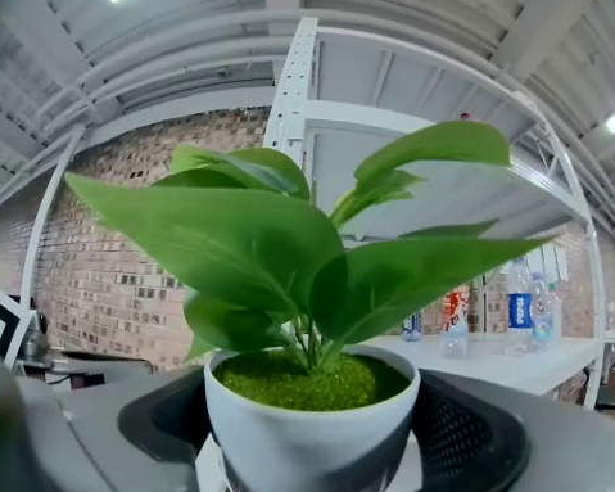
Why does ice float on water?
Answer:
Ice floats because it is less dense than liquid water.
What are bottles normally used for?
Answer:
Holding drinks or other liquids.
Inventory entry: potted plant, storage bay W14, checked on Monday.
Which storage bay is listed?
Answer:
Bay W14.
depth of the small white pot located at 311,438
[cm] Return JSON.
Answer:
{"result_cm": 3.8}
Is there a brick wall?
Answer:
Yes, in the background.
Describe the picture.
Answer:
A green leafy plant in a white pot stands in front of a white metal shelf with bottles on it, with a brick wall behind.
